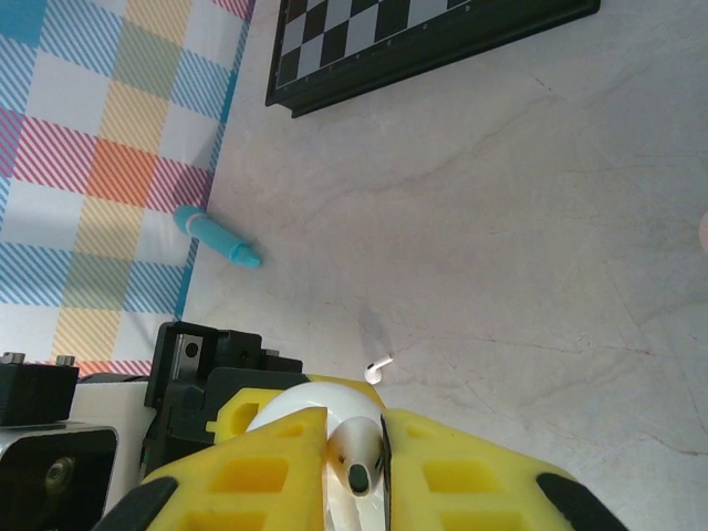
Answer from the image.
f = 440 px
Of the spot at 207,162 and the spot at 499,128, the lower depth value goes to the spot at 499,128.
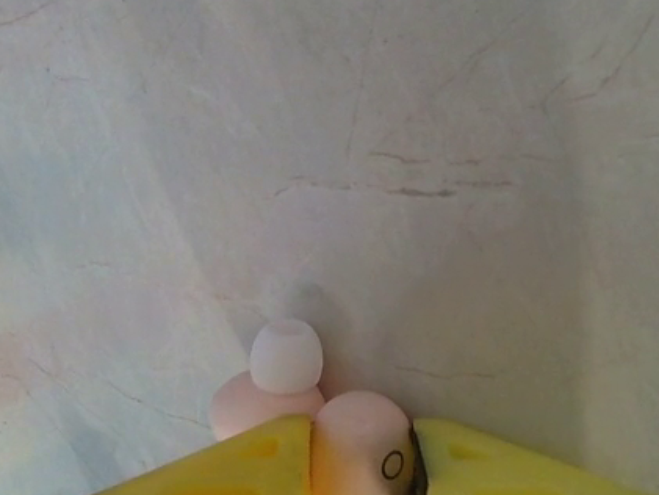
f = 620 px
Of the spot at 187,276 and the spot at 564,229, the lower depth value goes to the spot at 564,229.
